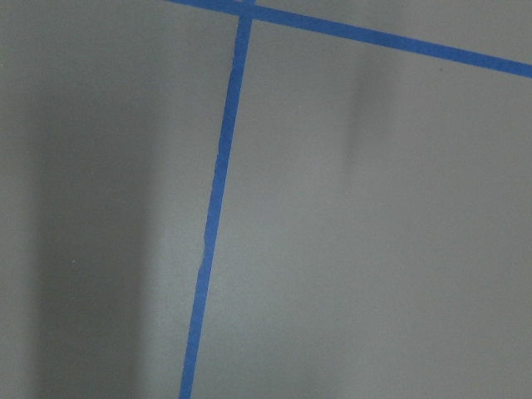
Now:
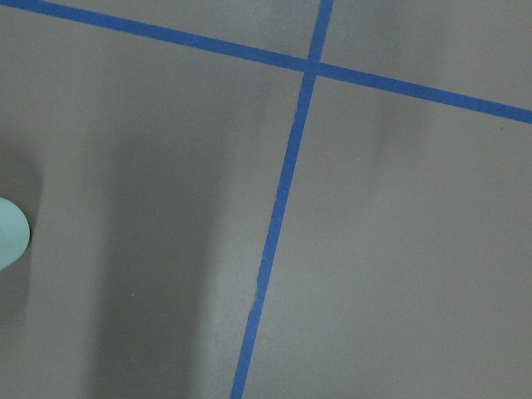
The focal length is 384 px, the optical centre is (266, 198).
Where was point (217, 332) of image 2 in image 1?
[166, 292]
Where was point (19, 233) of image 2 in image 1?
out of view
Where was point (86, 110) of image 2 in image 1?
[2, 64]
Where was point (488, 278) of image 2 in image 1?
[431, 220]
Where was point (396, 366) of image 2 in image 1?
[348, 312]
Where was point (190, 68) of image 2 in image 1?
[115, 13]
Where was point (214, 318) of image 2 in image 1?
[163, 279]
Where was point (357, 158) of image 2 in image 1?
[299, 106]
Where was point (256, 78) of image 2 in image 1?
[188, 23]
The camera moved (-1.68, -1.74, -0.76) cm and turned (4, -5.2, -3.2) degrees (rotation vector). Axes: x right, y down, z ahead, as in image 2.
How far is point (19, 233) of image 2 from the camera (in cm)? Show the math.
Match in image 1: out of view, so can't triangulate
Depth ≈ 29.9 cm
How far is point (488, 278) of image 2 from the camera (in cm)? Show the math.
Match in image 1: (431, 220)
Lens distortion: small
Without the rotation = (431, 220) rotated by (-4, 5.2, 3.2) degrees = (473, 259)
Parallax in y = 259 - 278 = -19 px
Pixels from centre = 259 - 198 = 61 px
Depth = (focal length · move down - pixels from centre · move ahead) / parallax = (384 · (-1.74) - 61 · (-0.76)) / (-19) = (-668.16 - (-46.36)) / (-19) = -621.8 / (-19) = 32.7 cm
